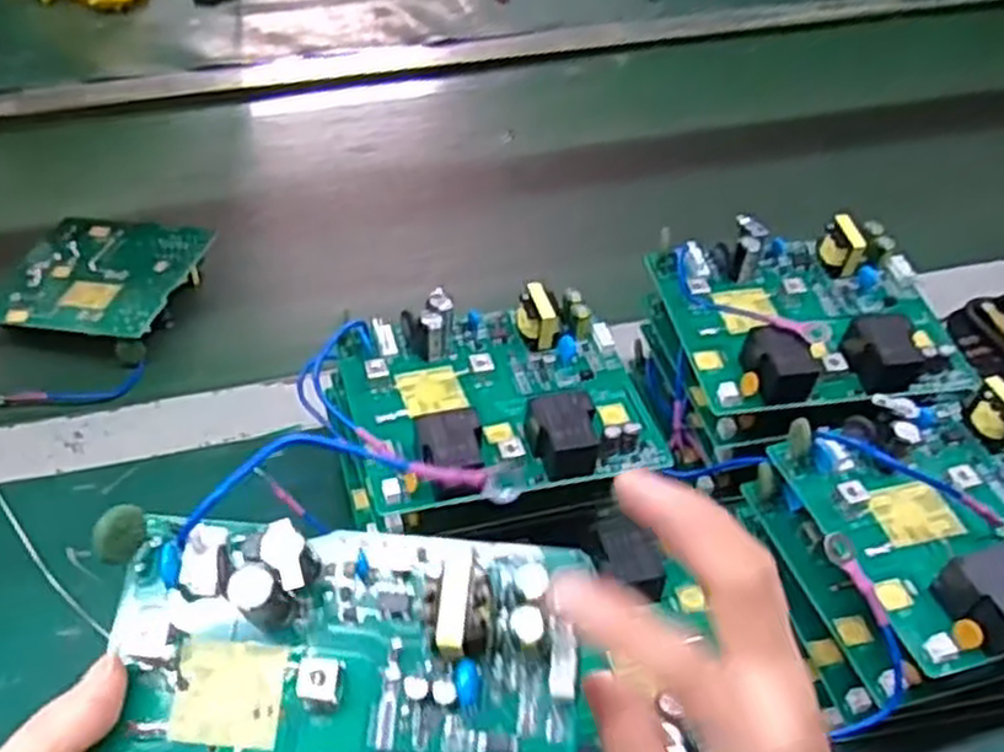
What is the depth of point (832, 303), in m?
0.428
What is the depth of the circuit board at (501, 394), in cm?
40.9
